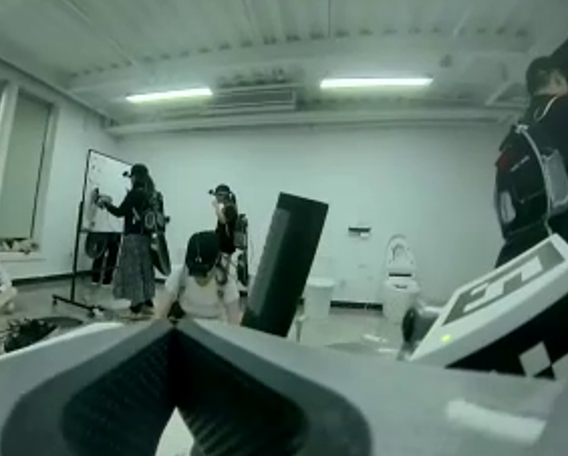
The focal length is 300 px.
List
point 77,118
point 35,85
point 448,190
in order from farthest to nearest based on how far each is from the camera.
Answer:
point 448,190 > point 77,118 > point 35,85

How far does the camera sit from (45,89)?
284.3 centimetres

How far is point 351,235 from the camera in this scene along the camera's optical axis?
14.341 ft

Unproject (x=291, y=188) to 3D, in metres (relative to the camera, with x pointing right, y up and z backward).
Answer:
(0.108, 0.543, -4.363)

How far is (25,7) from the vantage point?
1.56 meters

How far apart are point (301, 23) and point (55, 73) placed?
10.040ft

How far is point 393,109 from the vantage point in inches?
158.39

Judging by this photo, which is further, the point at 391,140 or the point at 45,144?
the point at 391,140

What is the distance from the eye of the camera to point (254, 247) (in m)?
4.39

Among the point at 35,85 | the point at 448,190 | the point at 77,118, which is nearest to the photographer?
the point at 35,85

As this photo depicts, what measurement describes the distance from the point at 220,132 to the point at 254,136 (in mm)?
529

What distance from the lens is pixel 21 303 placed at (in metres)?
2.29

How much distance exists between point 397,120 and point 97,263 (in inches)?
179.38

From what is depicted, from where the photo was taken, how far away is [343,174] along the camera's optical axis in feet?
14.27

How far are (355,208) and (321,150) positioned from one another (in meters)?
0.93

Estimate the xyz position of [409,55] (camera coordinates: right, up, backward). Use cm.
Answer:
(136.0, 162.3, -284.1)

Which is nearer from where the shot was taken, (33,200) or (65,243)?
(33,200)

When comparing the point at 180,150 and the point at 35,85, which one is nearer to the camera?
the point at 35,85

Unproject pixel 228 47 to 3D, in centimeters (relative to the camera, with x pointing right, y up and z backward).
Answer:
(-49.1, 191.8, -287.1)

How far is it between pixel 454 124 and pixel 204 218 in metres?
3.86

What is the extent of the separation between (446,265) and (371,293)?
108.6 cm

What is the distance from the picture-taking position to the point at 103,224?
2937mm

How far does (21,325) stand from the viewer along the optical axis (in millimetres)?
1642
